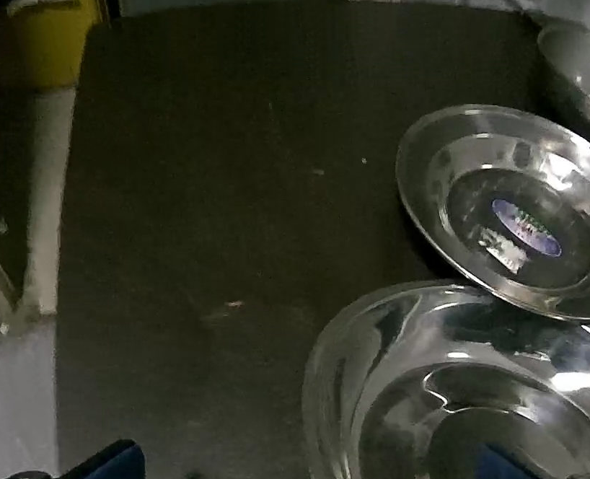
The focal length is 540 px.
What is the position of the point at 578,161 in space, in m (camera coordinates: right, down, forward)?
(0.171, -0.052, 0.293)

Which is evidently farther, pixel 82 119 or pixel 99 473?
pixel 82 119

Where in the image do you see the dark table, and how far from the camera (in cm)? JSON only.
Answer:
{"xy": [231, 223], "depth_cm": 26.4}

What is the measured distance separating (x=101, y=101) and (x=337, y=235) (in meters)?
0.185

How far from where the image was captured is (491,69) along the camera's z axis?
15.30 inches

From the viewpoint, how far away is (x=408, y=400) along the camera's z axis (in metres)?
0.190

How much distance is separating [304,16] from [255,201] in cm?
21.8

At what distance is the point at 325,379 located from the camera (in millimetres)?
175

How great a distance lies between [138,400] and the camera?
0.663ft

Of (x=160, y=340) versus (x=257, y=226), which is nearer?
(x=160, y=340)

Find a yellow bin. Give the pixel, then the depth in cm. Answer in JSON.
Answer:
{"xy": [51, 36], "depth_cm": 140.4}

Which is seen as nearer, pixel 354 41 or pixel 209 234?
pixel 209 234

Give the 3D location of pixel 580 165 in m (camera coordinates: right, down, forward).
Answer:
(0.172, -0.050, 0.291)

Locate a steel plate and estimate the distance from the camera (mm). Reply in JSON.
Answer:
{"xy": [506, 426], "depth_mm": 189}

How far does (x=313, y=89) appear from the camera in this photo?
345 millimetres

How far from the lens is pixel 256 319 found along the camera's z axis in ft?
0.755

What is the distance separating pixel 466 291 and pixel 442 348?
2.6cm

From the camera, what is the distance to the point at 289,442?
0.195 m

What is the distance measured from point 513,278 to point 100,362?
19.9cm

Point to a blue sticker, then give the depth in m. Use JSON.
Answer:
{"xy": [528, 218], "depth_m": 0.281}

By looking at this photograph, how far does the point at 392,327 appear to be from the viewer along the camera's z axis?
0.196m
